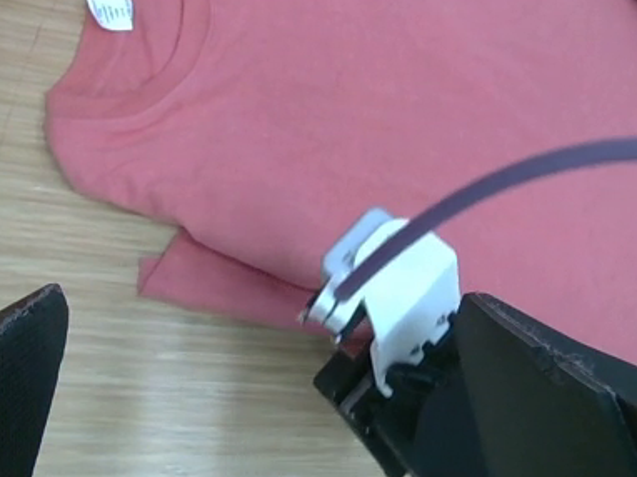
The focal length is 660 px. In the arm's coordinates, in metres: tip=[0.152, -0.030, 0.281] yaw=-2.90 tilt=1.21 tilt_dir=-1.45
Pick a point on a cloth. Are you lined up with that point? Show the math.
Cloth: at (382, 14)
Going straight down, the gripper lands at: (129, 381)
Offset right in the picture ≈ 0.183 m
Offset up in the picture ≈ 0.299 m
Picture right, in the arm's axes = (cos(yaw), sin(yaw)) = (cos(-2.90), sin(-2.90)) = (-0.971, -0.239)
Picture up, in the arm's axes = (-sin(yaw), cos(yaw)) = (0.239, -0.971)
Move = offset right × picture right + offset up × picture up = 0.183 × (-0.971, -0.239) + 0.299 × (0.239, -0.971) = (-0.106, -0.334) m
New position = tip + move = (0.152, -0.030) + (-0.106, -0.334) = (0.046, -0.364) m
Distance to move = √((-0.106)² + (-0.334)²) = 0.350 m
Lined up (within 0.02 m)? 0.350 ≥ 0.02, so no
